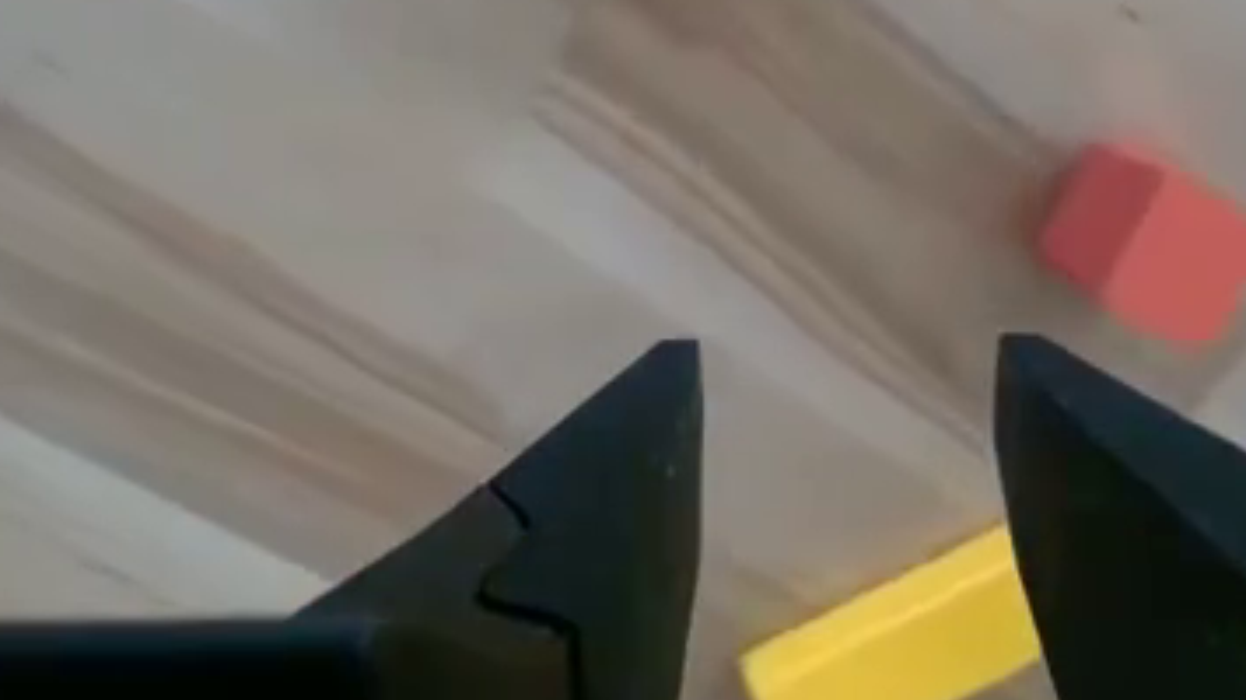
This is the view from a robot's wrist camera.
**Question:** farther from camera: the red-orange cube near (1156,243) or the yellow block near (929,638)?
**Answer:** The yellow block.

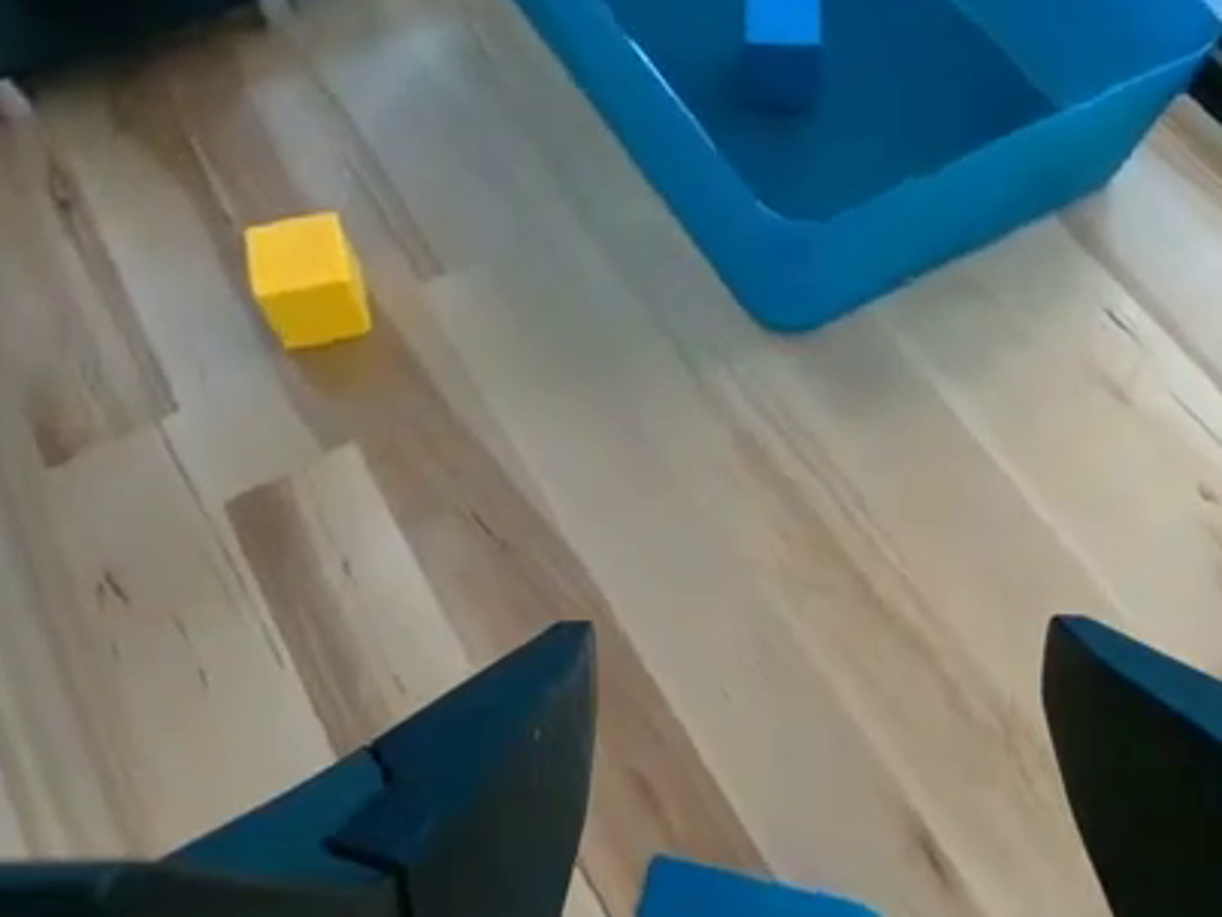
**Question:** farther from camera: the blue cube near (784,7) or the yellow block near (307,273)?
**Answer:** The blue cube.

